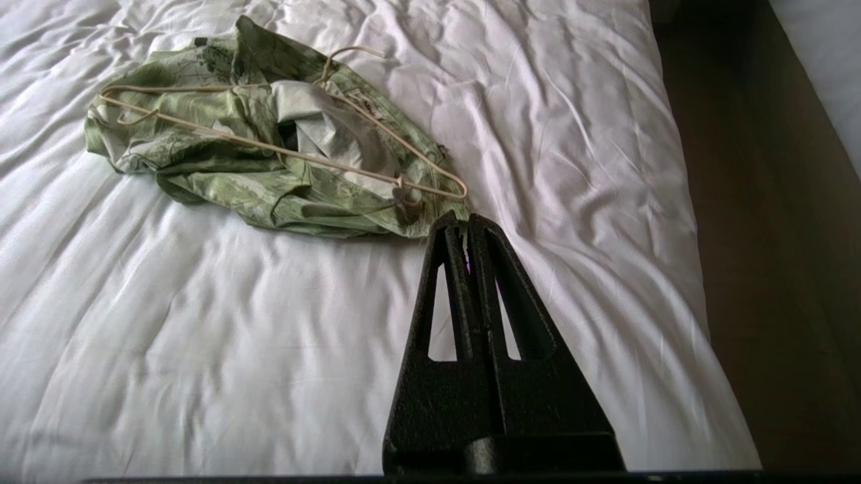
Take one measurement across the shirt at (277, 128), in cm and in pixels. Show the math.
Physical span ≈ 39.4 cm
Endpoints: (106, 84), (455, 174)
Apparent span = √((455 - 106)² + (174 - 84)²) = 360 px
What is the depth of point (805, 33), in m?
1.12
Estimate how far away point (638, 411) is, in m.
0.35
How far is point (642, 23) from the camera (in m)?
0.69
